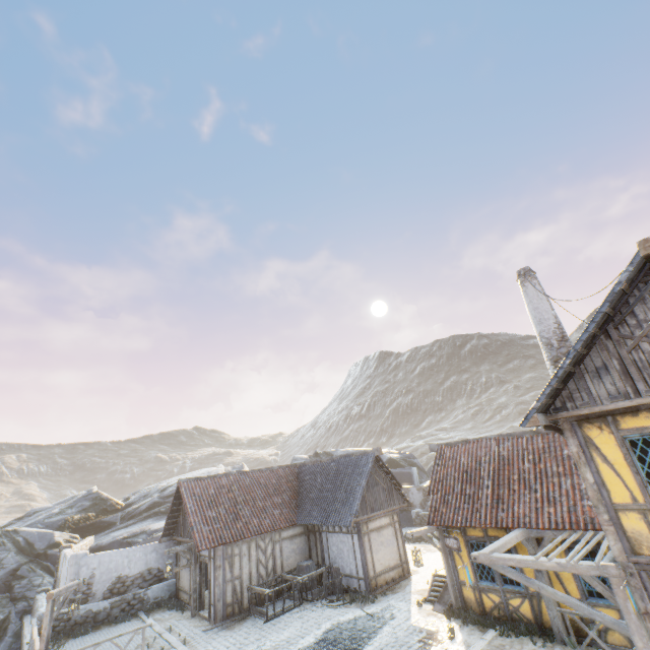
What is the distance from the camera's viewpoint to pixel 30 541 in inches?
902

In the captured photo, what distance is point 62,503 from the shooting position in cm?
3080

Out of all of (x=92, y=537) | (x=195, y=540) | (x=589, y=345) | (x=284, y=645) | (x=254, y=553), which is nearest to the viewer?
(x=589, y=345)

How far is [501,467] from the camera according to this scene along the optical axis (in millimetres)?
12680

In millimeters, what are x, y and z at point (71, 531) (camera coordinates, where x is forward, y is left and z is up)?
(27703, 21600, -17617)

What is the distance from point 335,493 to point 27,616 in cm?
1960

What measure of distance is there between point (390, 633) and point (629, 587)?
8.07 metres

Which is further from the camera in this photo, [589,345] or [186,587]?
[186,587]

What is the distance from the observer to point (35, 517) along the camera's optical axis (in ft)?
93.9

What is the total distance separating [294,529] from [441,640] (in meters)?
9.10

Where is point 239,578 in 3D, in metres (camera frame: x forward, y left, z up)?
(15.19, 4.01, -11.84)

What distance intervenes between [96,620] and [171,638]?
5.87 meters

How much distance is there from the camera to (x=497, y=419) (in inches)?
2709

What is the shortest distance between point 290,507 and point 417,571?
291 inches

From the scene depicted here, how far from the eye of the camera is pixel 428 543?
21516mm

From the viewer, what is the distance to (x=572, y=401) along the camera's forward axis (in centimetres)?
768

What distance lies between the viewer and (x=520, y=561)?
817 centimetres

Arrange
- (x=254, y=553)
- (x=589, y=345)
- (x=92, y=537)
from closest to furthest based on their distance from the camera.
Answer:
(x=589, y=345) → (x=254, y=553) → (x=92, y=537)

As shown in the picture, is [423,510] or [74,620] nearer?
[74,620]

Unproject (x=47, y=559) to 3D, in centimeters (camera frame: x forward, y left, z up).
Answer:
(2223, 1900, -1602)

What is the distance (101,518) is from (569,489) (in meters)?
36.5

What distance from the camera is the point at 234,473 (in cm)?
1959

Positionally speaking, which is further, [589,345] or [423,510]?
[423,510]
